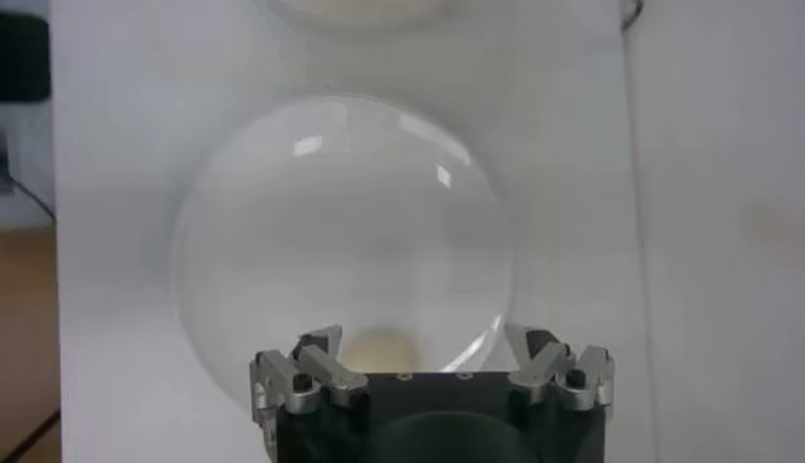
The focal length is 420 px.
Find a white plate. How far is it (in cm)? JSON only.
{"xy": [342, 229], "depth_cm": 40.3}
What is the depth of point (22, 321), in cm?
93.6
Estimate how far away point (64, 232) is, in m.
0.35
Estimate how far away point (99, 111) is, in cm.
36.1
